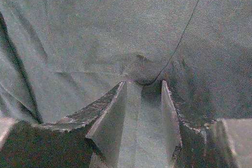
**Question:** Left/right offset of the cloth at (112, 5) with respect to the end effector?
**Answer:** Something like 25 mm to the left.

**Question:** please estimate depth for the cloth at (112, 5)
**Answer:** It's 151 mm away.

